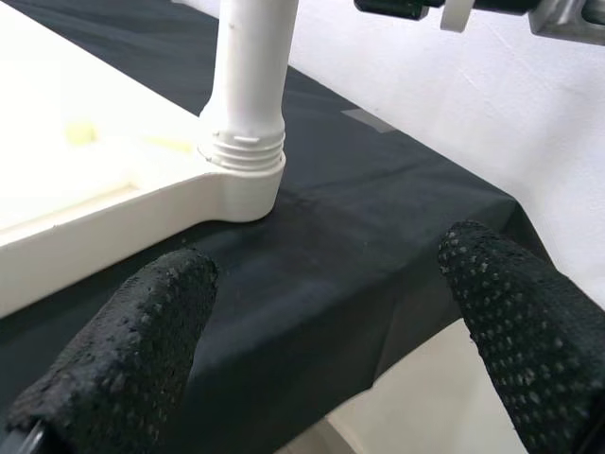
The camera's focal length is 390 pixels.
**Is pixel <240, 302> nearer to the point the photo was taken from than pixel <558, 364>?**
no

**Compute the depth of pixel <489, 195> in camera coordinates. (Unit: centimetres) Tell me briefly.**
Looks like 34.8 cm.

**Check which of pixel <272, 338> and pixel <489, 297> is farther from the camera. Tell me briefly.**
Pixel <272, 338>, it's more distant.

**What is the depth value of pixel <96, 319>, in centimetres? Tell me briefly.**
About 6.9 cm.

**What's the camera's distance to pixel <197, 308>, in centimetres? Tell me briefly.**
Pixel <197, 308> sits about 8.5 cm away.

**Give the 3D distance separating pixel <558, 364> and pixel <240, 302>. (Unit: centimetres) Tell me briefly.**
Around 15.5 cm.

